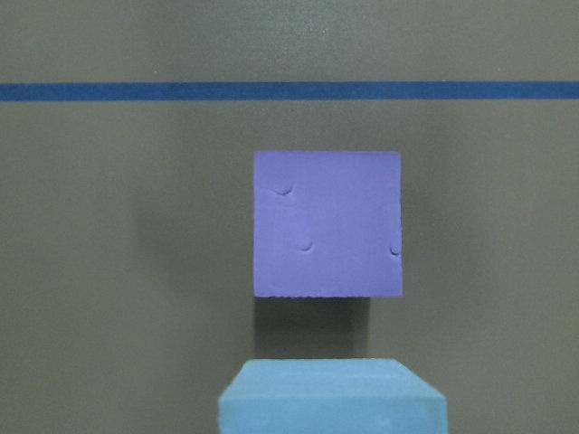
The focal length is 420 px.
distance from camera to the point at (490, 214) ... 231 millimetres
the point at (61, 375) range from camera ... 229 millimetres
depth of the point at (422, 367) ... 230 millimetres
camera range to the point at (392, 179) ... 171 millimetres
